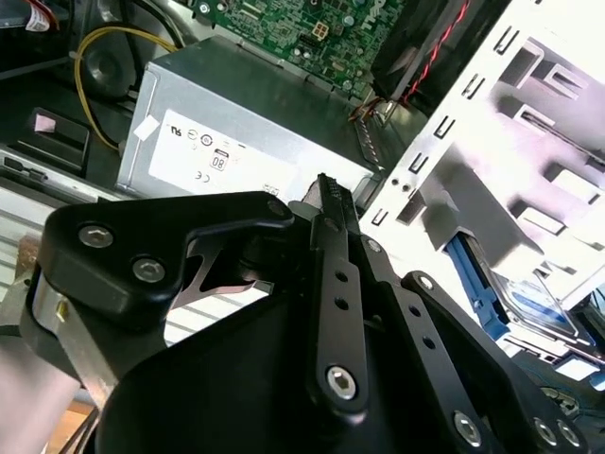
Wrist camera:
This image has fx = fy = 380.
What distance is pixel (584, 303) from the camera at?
1105 mm.
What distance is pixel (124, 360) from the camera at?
69 mm.
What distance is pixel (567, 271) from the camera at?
441 mm.
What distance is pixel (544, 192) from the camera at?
376 mm.
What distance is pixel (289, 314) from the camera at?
88 mm.
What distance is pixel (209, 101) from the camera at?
197 mm.
